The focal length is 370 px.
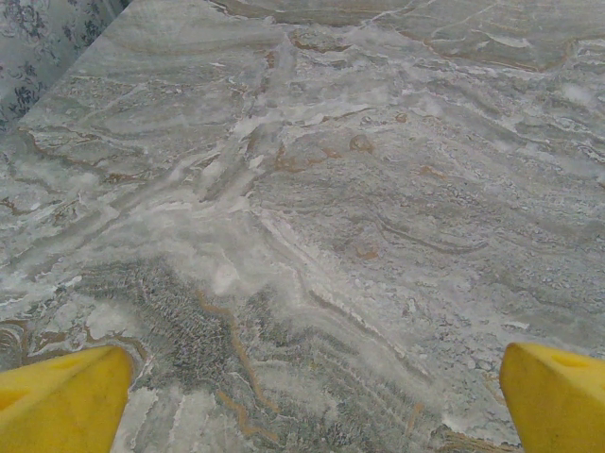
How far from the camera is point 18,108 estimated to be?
12.02 inches

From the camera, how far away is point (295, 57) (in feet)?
0.909

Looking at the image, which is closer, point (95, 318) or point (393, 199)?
point (95, 318)

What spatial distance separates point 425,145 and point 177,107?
0.540 feet

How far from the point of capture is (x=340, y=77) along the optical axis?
25.7cm

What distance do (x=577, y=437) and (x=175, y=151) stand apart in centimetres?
22.0

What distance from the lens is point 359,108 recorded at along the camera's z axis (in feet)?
0.773

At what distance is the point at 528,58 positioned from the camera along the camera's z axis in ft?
0.834

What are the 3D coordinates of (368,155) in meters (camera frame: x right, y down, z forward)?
(0.034, -0.041, 0.210)

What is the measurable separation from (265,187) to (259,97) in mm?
83

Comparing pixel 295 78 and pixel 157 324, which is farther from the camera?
pixel 295 78

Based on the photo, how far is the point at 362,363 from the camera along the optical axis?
0.143 m

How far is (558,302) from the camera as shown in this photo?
0.152 meters

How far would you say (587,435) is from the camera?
66mm

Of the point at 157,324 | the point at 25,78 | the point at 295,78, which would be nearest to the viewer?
the point at 157,324

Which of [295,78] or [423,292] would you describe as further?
[295,78]

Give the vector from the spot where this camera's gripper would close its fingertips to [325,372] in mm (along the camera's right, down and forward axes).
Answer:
(6, 21, 49)

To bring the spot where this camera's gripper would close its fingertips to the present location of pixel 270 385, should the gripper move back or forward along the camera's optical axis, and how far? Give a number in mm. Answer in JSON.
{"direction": "forward", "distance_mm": 48}

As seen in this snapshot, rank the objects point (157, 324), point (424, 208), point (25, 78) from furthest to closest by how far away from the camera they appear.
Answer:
point (25, 78) > point (424, 208) > point (157, 324)

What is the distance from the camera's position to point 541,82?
23.8 cm

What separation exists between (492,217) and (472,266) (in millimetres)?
31

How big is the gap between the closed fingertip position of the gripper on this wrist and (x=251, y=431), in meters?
0.058

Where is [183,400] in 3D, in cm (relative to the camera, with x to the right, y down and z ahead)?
(-4.7, 6.6, 14.0)

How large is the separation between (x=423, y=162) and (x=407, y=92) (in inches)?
2.58

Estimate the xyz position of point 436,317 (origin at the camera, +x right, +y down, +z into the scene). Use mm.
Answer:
(53, 37, 152)

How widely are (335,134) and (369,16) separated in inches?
5.91

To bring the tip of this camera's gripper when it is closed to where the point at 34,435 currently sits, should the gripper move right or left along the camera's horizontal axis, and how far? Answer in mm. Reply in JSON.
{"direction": "left", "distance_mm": 49}
